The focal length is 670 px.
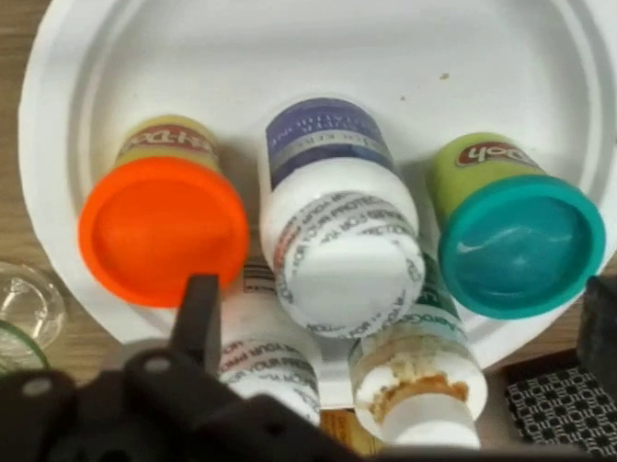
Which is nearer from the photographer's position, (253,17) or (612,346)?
(612,346)

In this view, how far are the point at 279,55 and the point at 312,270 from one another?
0.089m

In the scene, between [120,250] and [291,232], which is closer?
[291,232]

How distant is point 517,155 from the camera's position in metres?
0.230

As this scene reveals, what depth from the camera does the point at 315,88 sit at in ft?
0.782

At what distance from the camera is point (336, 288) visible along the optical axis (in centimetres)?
18.1

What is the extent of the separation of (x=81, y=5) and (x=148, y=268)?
0.274ft

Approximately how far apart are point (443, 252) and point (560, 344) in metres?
0.129

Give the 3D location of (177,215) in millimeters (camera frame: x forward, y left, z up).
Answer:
(202, 40, 5)

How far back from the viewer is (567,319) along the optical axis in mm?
304

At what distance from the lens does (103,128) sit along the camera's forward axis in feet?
0.766

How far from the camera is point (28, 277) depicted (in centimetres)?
27.0

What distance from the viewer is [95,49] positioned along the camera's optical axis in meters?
0.210

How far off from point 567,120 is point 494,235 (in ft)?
0.208

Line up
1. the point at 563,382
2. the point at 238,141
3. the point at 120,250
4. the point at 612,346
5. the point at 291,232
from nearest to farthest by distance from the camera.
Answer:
the point at 612,346 → the point at 291,232 → the point at 120,250 → the point at 238,141 → the point at 563,382

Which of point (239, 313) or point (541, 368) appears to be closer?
point (239, 313)

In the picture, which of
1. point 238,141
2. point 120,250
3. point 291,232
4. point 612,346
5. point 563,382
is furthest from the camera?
point 563,382

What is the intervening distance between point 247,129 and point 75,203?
0.220ft

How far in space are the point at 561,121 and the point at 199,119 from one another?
131 mm

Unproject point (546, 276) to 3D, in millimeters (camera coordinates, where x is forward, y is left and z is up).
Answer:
(222, -76, -15)

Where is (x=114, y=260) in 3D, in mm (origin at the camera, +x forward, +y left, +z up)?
(206, 60, -9)

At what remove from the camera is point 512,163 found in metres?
0.223

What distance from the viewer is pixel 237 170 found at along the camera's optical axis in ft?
0.828
